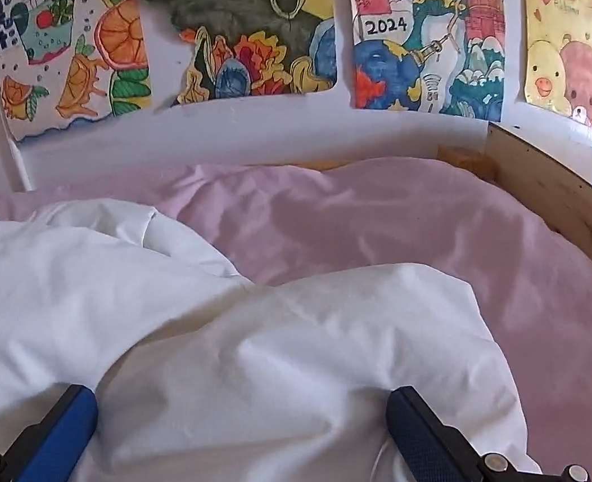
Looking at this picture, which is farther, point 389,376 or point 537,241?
point 537,241

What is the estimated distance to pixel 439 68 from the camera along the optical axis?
448mm

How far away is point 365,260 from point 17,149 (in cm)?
57.2

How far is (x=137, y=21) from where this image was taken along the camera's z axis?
1.238 ft

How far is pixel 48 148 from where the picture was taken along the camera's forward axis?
44.5 cm

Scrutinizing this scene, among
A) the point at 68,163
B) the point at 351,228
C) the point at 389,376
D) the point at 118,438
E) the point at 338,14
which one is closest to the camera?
the point at 118,438

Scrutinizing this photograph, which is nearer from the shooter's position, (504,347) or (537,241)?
(504,347)

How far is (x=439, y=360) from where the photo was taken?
114 millimetres

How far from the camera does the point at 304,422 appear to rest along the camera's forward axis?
9.8 cm

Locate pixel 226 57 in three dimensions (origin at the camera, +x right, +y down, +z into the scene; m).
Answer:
(-0.086, -0.258, 0.428)

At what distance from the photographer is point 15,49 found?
1.145 ft

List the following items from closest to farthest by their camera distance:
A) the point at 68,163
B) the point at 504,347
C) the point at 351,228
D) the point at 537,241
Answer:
1. the point at 504,347
2. the point at 537,241
3. the point at 351,228
4. the point at 68,163

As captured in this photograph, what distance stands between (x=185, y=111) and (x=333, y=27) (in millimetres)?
241

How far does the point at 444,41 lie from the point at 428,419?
52.5 cm

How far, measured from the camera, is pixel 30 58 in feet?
1.19

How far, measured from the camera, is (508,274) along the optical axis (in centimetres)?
21.2

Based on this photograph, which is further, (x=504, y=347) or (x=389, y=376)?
(x=504, y=347)

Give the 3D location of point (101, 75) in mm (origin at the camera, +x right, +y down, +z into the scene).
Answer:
(-266, -251, 404)

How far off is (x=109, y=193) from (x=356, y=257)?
310 mm

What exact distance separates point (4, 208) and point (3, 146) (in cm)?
18.8

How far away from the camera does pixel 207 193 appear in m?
0.39

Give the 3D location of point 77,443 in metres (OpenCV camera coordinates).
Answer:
(-0.065, 0.061, 0.076)

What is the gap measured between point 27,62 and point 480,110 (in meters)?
0.71
